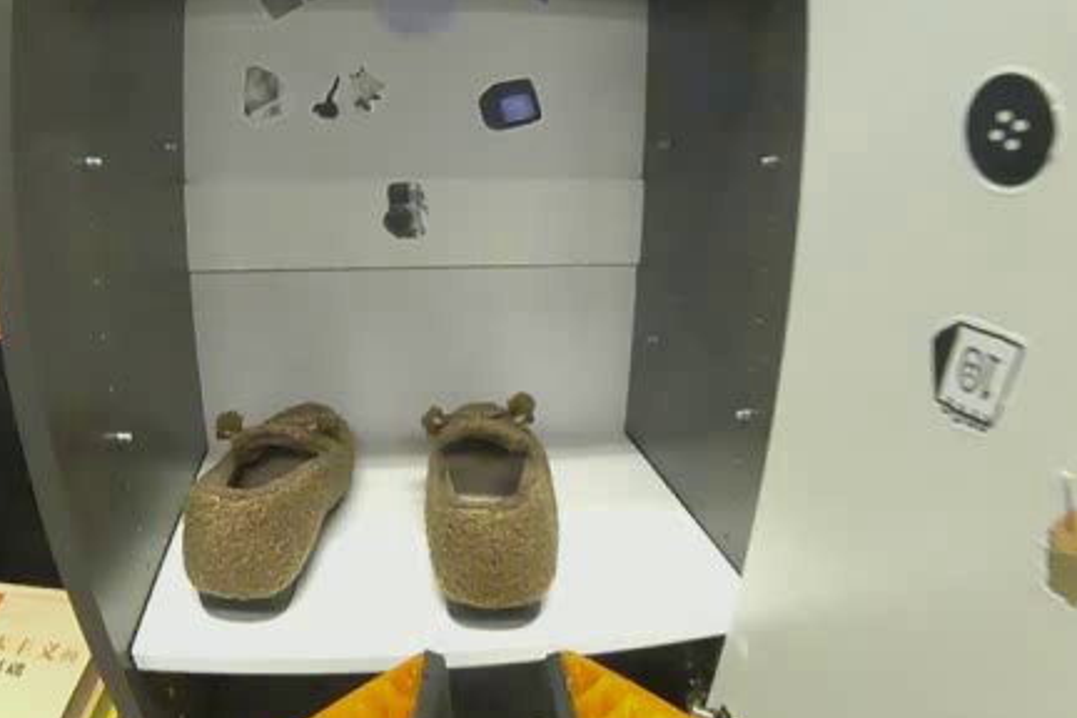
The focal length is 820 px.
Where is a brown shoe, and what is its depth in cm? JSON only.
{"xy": [484, 457], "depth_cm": 46.9}
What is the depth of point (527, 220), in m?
0.603
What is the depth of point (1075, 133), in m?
0.181
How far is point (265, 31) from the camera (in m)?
0.537
